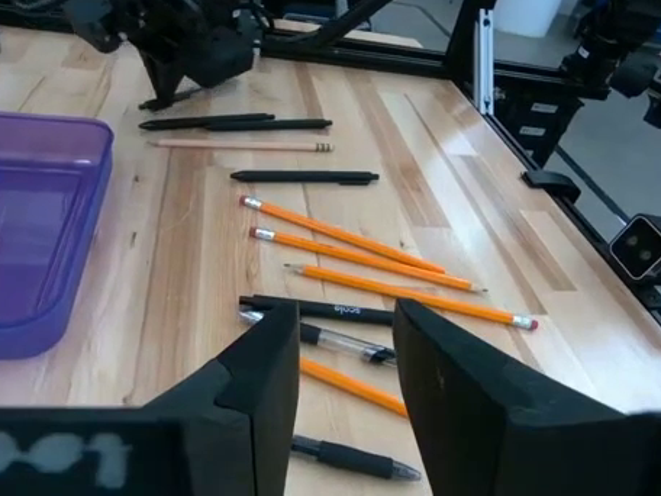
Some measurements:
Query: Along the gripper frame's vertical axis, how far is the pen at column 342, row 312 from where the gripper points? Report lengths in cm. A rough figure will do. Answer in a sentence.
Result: The gripper's vertical error to the pen at column 342, row 312, expressed in its own frame, is 10 cm down.
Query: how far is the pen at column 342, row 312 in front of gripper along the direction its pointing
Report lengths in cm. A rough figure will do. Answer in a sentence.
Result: The approach depth from the fingertips to the pen at column 342, row 312 is about 18 cm.
